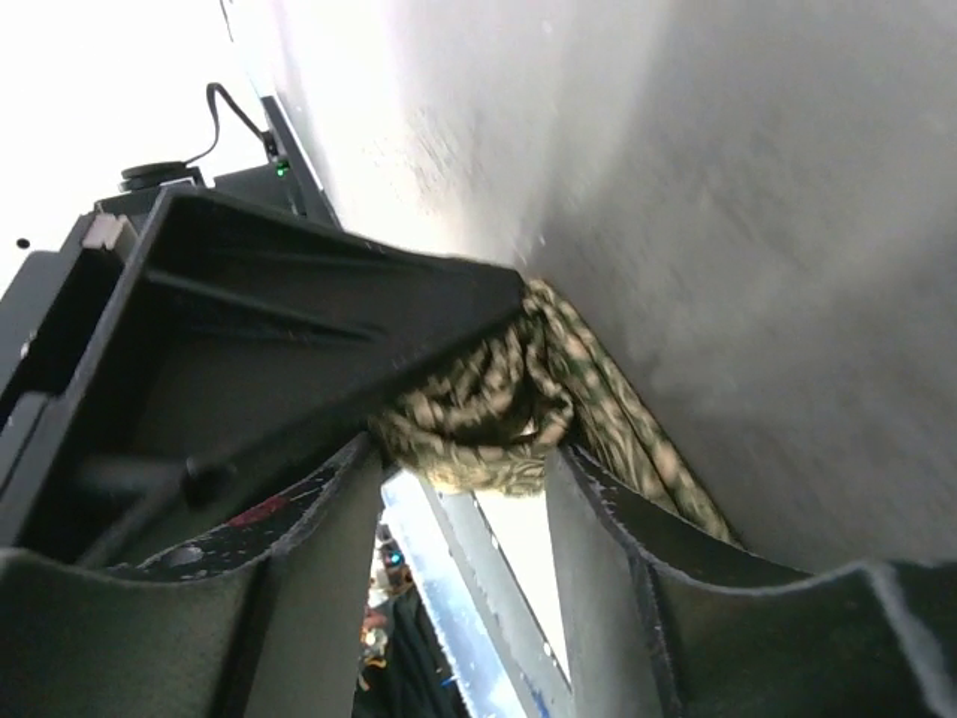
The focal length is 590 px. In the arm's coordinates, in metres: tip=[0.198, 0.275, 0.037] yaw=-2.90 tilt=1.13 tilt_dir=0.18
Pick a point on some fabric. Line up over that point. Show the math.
Fabric: at (480, 430)
Where the gripper would land: (553, 408)
Error right in the picture ≈ 0.006 m (measured in the arm's xy plane; from this camera angle, the point appears left of the landing spot)
Error up in the picture ≈ 0.013 m (measured in the arm's xy plane; from this camera angle, the point appears below the landing spot)
Picture right, in the arm's axes = (cos(yaw), sin(yaw)) = (cos(-2.90), sin(-2.90)) = (-0.971, -0.239)
Picture up, in the arm's axes = (-sin(yaw), cos(yaw)) = (0.239, -0.971)
Move = error right · picture right + error up · picture up = 0.006 · (-0.971, -0.239) + 0.013 · (0.239, -0.971) = (-0.003, -0.014) m
Target = tip + move = (0.198, 0.275) + (-0.003, -0.014) = (0.195, 0.261) m
Length of the move = √((-0.003)² + (-0.014)²) = 0.014 m
Already lined up (within 0.02 m)? 0.014 < 0.02, so yes
